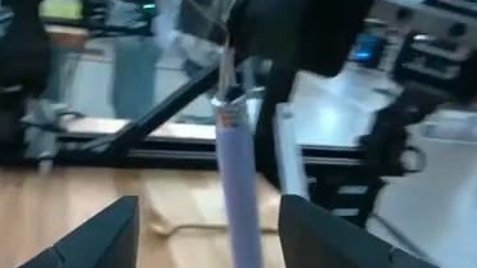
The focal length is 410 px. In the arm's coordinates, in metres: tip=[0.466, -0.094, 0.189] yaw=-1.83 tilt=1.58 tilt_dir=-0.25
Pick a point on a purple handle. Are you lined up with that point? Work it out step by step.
Purple handle: pixel (235, 139)
Where the gripper would land, going straight down: below the image
Gap right in the image ≈ 0.006 m
Gap up in the image ≈ 0.025 m
Image right, in the arm's axes = (cos(yaw), sin(yaw)) = (cos(-1.83), sin(-1.83)) = (-0.256, -0.967)
Image up, in the arm's axes = (-sin(yaw), cos(yaw)) = (0.967, -0.256)
Move = gap right × image right + gap up × image up = 0.006 × (-0.256, -0.967) + 0.025 × (0.967, -0.256) = (0.023, -0.012) m
Target = tip + move = (0.466, -0.094) + (0.023, -0.012) = (0.489, -0.106) m
Distance to move = √(0.023² + (-0.012)²) = 0.026 m
Lined up (within 0.02 m)? 0.026 ≥ 0.02, so no
